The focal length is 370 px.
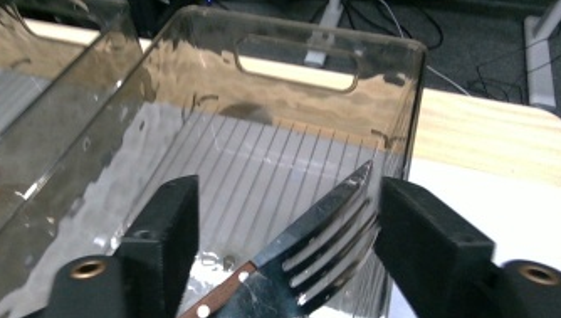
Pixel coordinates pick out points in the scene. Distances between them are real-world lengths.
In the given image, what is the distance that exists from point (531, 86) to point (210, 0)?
48.87 inches

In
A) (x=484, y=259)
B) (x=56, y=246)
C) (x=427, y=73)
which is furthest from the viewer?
(x=427, y=73)

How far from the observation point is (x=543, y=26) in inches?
53.27

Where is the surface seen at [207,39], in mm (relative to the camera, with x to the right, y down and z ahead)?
(-50, -81, 248)

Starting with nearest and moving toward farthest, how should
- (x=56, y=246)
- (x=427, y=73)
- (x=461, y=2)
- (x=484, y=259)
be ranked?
(x=484, y=259) → (x=56, y=246) → (x=427, y=73) → (x=461, y=2)

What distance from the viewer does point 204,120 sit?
0.906 feet

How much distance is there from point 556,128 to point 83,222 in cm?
33.8

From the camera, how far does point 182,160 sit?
9.97 inches

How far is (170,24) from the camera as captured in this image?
0.751 ft

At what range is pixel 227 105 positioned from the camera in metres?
0.282

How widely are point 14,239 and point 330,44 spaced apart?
195 mm

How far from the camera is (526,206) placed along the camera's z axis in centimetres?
23.0

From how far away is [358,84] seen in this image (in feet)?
0.795

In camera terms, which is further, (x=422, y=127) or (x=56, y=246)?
(x=422, y=127)

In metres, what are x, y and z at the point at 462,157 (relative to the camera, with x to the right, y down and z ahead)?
(0.132, -0.001, 0.276)

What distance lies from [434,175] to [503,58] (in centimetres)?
135.7

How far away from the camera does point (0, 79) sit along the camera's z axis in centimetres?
30.5

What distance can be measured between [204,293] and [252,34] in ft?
0.531

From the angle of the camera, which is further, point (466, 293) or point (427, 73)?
point (427, 73)

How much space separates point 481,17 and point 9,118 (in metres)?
1.655

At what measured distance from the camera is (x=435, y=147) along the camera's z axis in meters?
0.282

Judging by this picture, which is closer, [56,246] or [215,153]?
[56,246]

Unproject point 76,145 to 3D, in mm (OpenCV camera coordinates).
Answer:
(-100, -7, 171)
